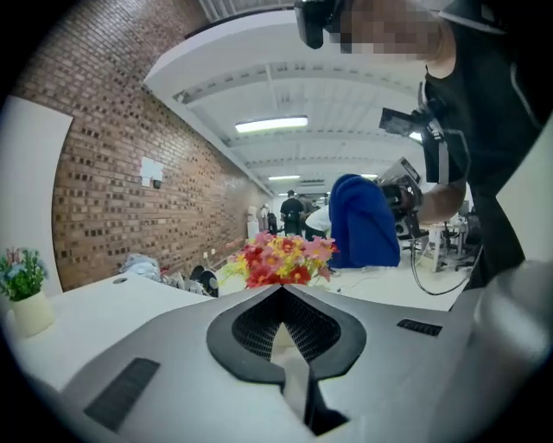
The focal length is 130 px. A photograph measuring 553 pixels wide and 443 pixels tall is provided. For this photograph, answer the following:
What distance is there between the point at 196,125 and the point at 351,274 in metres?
3.69

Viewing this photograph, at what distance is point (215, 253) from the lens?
2412mm

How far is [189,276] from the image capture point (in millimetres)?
1602

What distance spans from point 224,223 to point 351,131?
3800 mm

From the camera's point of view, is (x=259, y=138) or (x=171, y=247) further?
(x=259, y=138)

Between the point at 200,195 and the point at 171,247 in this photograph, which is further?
the point at 200,195

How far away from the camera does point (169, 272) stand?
50.13 inches

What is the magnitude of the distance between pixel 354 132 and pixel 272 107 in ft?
7.12

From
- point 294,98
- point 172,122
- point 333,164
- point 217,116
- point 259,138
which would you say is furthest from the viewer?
point 333,164

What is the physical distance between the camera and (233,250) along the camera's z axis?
322.5 centimetres

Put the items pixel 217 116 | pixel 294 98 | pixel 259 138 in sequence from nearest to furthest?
pixel 294 98 < pixel 217 116 < pixel 259 138

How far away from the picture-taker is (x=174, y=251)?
4.638 feet

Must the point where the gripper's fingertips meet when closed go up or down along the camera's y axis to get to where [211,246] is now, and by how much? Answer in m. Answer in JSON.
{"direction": "down", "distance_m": 0.463}

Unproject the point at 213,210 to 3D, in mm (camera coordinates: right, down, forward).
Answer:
(-1318, -166, 2438)

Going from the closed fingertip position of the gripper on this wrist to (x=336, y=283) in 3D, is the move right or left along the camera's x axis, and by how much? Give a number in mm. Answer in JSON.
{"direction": "right", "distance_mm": 852}

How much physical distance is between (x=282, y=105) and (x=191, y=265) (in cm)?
304.6

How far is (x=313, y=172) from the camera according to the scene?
16.751 feet

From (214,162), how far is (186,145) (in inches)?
32.90

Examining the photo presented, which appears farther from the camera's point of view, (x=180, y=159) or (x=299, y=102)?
(x=299, y=102)

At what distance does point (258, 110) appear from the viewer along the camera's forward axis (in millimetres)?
1984

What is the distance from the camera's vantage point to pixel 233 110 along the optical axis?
1883 mm

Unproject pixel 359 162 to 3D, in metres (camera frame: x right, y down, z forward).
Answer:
(2.948, -2.125, 4.241)

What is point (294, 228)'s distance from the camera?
10.246ft

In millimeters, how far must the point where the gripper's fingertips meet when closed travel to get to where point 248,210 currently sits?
4477

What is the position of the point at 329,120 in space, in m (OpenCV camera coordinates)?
(1.066, -2.120, 2.332)

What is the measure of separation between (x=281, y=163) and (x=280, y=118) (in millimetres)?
2640

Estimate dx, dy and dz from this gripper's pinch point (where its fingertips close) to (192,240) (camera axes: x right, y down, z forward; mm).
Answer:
(-1353, 283, 1664)
